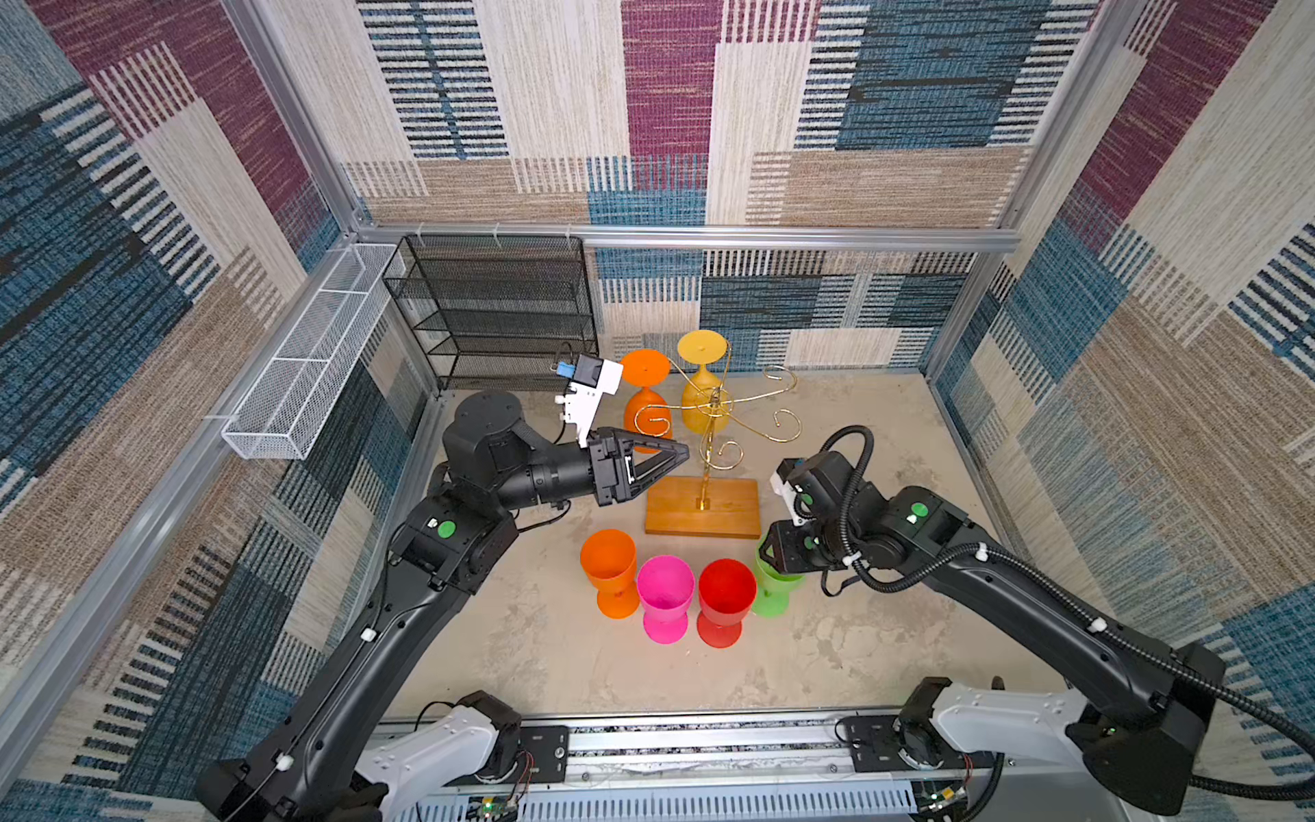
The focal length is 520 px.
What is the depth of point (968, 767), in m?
0.728
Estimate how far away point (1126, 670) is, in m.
0.407
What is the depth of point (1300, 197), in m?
0.534
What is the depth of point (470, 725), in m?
0.617
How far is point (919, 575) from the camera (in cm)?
47.0
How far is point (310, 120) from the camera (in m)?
0.808
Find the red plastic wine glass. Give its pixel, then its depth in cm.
(727, 587), 78.0 cm
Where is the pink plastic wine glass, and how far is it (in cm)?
(666, 583), 81.6 cm
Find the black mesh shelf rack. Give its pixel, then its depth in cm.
(462, 294), 107.7 cm
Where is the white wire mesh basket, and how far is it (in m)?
(281, 416), 0.713 m
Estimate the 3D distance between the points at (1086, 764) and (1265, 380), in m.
0.465
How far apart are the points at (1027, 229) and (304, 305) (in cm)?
123.0
